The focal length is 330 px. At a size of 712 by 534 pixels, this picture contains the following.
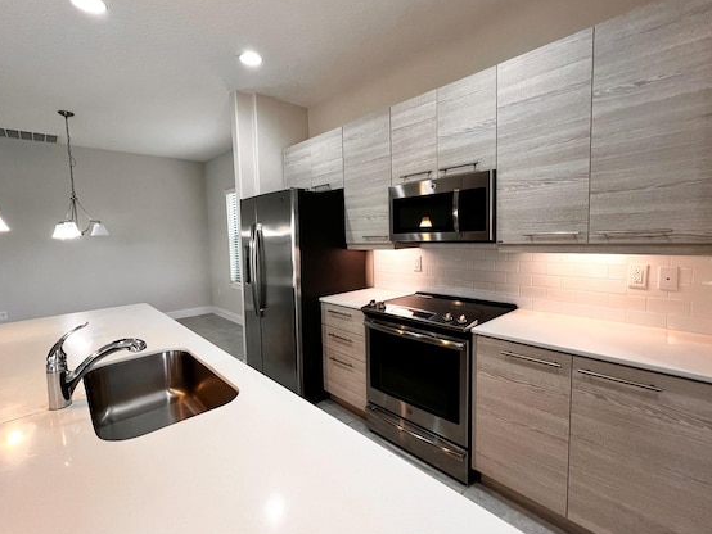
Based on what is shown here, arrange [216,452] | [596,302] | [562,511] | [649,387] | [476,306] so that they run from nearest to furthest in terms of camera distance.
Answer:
[216,452], [649,387], [562,511], [596,302], [476,306]

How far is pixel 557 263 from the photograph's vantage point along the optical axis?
2.03 m

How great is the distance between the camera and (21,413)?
993 millimetres

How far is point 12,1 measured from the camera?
1750 millimetres

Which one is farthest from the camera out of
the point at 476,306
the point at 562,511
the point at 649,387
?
the point at 476,306

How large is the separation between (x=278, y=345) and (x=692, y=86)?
2904 millimetres

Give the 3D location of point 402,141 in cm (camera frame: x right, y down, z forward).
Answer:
(32, -88, 234)

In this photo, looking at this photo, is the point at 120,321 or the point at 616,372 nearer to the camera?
the point at 616,372

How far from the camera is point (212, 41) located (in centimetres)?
223

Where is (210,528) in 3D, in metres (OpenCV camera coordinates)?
(-0.27, 0.47, 0.60)

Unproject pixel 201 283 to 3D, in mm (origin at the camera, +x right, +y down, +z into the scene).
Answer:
(-2927, 294, 6146)

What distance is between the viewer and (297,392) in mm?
2748

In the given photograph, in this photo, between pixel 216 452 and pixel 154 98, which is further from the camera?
pixel 154 98

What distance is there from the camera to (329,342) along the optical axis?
2.73 m

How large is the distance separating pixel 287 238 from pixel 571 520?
7.69 ft

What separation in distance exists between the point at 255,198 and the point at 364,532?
9.06 ft

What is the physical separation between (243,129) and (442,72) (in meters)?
1.81

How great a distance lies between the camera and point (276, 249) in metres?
2.80

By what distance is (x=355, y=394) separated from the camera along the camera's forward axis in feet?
8.39

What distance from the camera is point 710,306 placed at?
1596 mm

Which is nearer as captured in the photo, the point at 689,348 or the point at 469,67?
the point at 689,348

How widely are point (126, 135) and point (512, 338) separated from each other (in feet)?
16.7

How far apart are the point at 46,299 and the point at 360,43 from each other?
213 inches
